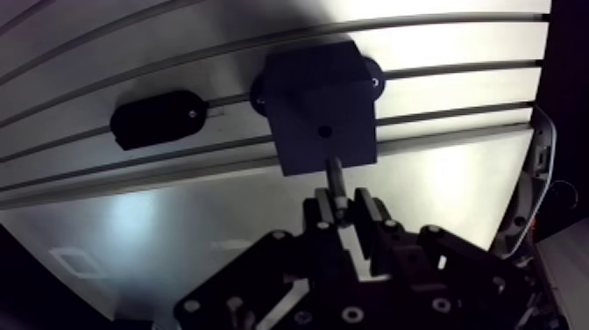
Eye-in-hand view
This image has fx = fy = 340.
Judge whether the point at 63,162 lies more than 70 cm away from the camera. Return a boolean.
False
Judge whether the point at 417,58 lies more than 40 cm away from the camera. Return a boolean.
False
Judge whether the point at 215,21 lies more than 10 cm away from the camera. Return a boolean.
True
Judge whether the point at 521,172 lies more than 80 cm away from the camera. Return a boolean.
False
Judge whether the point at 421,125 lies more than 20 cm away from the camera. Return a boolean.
True
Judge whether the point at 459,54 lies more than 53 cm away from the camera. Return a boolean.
False
